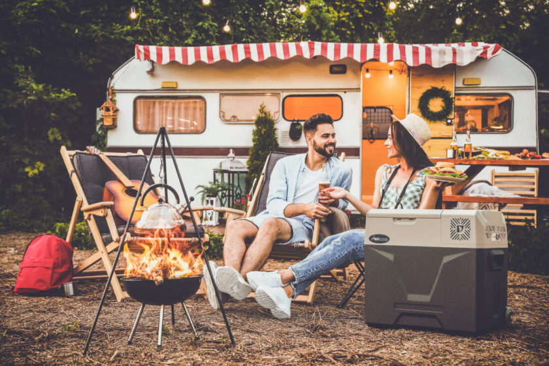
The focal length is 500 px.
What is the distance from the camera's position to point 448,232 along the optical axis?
2424mm

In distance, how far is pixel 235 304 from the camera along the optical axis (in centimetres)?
329

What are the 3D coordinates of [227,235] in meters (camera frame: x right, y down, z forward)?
(-0.29, 0.33, 3.13)

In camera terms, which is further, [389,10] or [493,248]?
[389,10]

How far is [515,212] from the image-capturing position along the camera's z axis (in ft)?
20.2

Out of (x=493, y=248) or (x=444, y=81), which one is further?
(x=444, y=81)

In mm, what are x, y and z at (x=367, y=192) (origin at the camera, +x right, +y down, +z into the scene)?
(1660, 169, 8969)

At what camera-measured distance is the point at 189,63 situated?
696 cm

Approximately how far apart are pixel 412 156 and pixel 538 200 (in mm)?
1791

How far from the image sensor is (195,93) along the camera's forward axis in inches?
286

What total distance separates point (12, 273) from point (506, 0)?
15.3 meters

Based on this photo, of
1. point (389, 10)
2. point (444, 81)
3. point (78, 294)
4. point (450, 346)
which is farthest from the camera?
point (389, 10)

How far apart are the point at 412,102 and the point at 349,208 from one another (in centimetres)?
172

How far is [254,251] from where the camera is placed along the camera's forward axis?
303cm

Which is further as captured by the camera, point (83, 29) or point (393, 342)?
point (83, 29)

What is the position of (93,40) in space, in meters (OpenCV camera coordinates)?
(-3.20, -2.53, 8.90)

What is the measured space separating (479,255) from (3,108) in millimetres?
7196

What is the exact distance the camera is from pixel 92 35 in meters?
8.81

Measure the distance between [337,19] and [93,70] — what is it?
26.8ft

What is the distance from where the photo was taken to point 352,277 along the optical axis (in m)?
4.34

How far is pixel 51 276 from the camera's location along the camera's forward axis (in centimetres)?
350

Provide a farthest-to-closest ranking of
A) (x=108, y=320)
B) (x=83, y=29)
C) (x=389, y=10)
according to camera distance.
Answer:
1. (x=389, y=10)
2. (x=83, y=29)
3. (x=108, y=320)

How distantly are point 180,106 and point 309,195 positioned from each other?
14.0 feet
